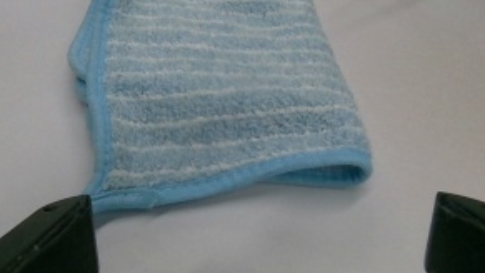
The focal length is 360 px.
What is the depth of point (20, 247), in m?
0.068
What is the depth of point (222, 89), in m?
0.180
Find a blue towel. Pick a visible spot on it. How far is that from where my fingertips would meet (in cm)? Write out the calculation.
Where the fingertips would meet: pixel (254, 210), depth ≈ 11.4 cm
Blue towel: pixel (214, 92), depth ≈ 17.7 cm
Ahead = object depth - fingertip depth = 17.7 - 11.4 = 6.3 cm
Right of the fingertips ≈ -1.4 cm
Down from the fingertips ≈ -5.4 cm
Straight-line distance = √(ahead² + right² + down²) = √(6.3² + (-1.4)² + (-5.4)²) = 8.4 cm
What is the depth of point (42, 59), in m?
0.220
